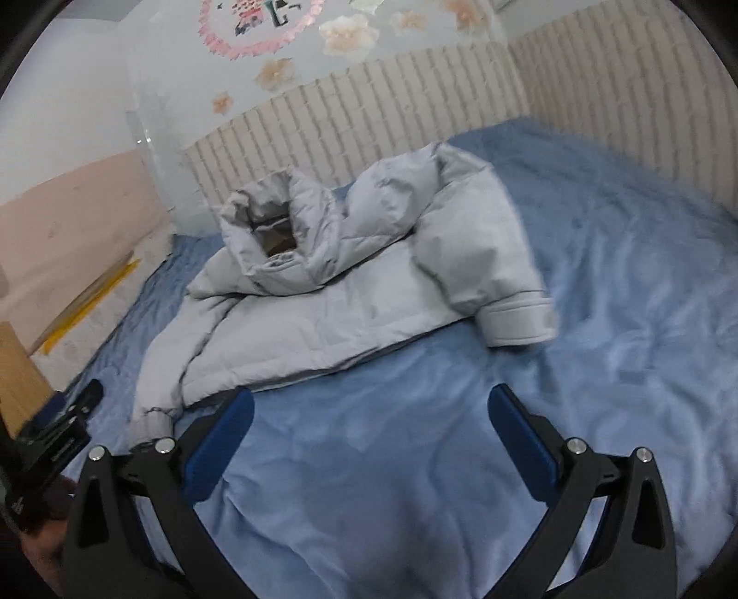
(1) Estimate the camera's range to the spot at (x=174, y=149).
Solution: 1189 millimetres
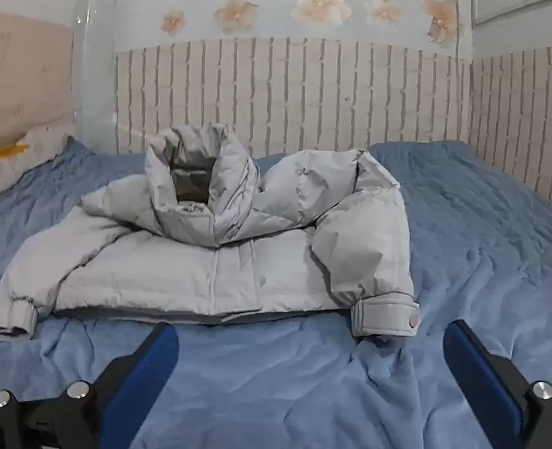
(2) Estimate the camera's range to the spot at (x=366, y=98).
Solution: 1482 millimetres
